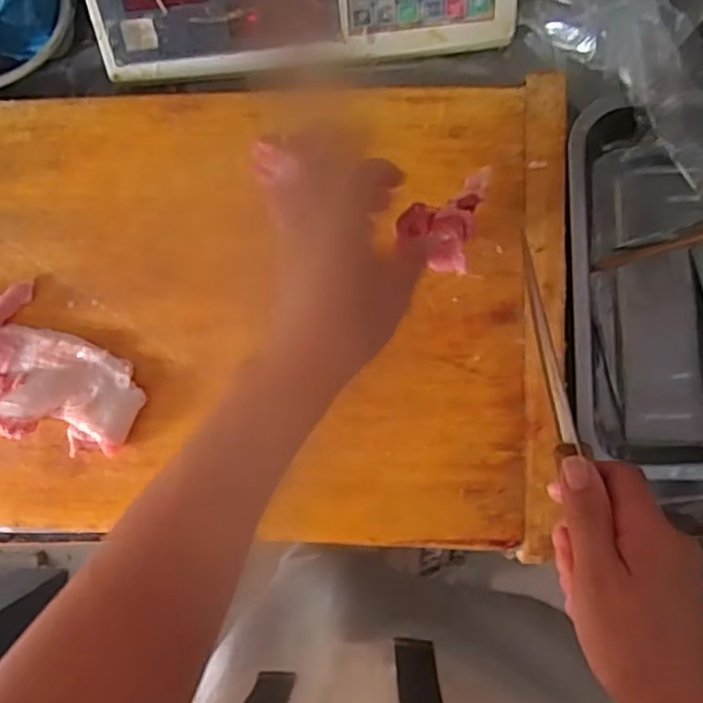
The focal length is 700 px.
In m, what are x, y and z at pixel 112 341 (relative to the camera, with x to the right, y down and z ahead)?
(-0.192, -0.008, 0.547)

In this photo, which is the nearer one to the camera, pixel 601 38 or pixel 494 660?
pixel 601 38

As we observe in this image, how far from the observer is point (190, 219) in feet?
1.81

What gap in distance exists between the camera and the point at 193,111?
21.68 inches

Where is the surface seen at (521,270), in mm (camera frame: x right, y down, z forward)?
(128, -61, 537)

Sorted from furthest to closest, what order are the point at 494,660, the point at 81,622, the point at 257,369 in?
the point at 494,660 > the point at 257,369 > the point at 81,622

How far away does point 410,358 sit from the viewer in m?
0.54

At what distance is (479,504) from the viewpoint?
0.53 metres

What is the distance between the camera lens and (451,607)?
0.79 meters

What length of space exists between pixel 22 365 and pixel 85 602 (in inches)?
11.82

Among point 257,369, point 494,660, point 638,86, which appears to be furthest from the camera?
point 494,660

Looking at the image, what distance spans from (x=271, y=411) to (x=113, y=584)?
0.11 meters

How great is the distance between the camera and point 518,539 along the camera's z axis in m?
0.52

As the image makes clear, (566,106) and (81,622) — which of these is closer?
(81,622)

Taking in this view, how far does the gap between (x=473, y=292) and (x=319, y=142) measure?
16.7cm

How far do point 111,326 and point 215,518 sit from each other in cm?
26.3

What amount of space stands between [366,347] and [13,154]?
37.7 centimetres

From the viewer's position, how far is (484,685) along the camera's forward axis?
588 mm

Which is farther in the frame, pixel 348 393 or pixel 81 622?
pixel 348 393

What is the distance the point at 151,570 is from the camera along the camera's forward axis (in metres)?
0.32

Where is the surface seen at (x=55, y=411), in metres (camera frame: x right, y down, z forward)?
(-0.235, 0.048, 0.537)

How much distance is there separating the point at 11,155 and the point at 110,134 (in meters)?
0.09

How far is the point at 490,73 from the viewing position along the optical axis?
1.897 ft
